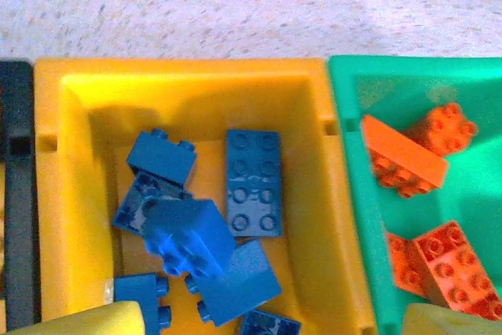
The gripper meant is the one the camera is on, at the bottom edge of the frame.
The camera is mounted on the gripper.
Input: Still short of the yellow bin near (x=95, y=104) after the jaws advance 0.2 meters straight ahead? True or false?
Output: False
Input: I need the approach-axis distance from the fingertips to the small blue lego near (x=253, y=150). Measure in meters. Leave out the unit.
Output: 0.116
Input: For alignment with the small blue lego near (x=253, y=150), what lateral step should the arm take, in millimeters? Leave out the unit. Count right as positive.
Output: -11
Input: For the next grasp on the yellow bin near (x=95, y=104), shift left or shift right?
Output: left
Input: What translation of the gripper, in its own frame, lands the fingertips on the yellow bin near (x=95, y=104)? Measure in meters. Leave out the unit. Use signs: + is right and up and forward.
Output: -0.078, 0.046, 0.077
